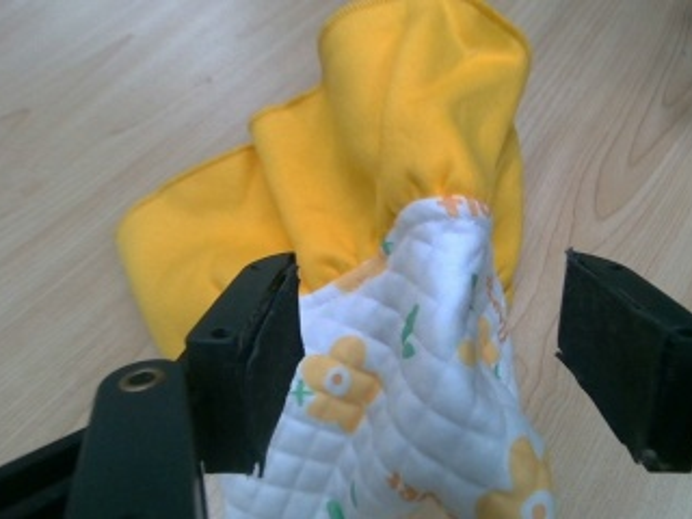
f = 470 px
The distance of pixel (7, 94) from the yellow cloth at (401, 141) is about 245 millimetres.
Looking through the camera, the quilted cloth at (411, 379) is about 118 millimetres away.
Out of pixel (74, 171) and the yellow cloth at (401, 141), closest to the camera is the yellow cloth at (401, 141).
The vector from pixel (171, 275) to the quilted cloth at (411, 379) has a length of 106 millimetres.
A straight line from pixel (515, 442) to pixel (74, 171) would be 235 millimetres long.
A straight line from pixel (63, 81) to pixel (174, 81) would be 61 millimetres long.
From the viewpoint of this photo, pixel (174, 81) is 265 millimetres away.
